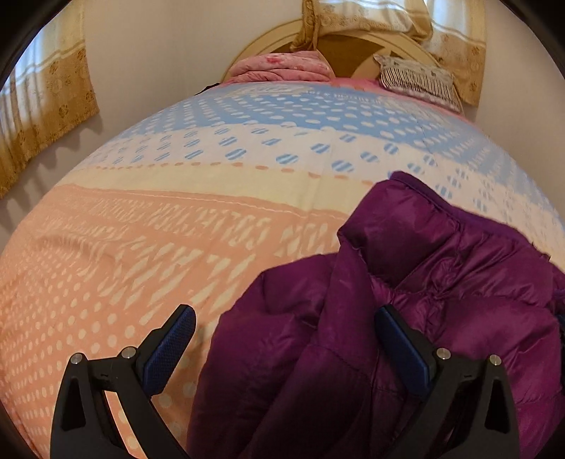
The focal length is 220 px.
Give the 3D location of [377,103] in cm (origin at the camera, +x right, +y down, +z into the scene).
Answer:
(30.8, -45.4, 56.0)

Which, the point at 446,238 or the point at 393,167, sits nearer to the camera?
the point at 446,238

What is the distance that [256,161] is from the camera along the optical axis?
10.32 inches

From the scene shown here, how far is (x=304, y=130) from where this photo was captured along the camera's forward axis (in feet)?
1.106

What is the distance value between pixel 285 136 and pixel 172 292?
28.3cm

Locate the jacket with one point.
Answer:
(441, 268)

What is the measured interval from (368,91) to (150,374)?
1125 millimetres

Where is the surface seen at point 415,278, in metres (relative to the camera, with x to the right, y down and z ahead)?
(0.072, 0.020, 0.102)

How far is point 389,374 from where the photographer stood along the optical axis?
7.4cm

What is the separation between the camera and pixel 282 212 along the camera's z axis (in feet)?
0.640

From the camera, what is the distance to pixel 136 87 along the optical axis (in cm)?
104.0

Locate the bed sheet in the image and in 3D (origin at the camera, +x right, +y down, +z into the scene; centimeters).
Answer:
(177, 247), at (-9.0, 0.5, 16.8)

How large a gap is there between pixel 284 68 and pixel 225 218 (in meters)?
1.157

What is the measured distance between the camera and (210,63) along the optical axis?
1.290m

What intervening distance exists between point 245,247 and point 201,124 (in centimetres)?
38.5

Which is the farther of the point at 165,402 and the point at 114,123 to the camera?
the point at 114,123

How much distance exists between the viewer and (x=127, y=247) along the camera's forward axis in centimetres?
16.8

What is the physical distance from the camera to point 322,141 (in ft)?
0.993
